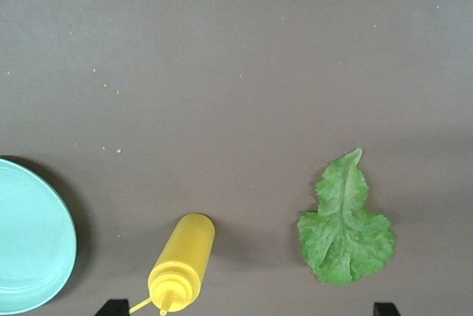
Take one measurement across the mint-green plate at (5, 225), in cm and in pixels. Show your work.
Physical size ≈ 19.0 cm
Edges: (6, 161), (6, 314)
Size in pixels = 314 - 161 = 153 px
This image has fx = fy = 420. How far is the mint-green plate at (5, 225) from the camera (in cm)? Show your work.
Distance from the camera = focal length · physical size / size in pixels = 420 · 19.0 / 153 = 52.2 cm
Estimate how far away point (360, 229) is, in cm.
49.5
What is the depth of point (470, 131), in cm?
48.5
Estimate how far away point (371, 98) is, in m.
0.48
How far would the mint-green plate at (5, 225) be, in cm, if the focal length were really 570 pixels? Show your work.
Distance from the camera = focal length · physical size / size in pixels = 570 · 19.0 / 153 = 70.8 cm
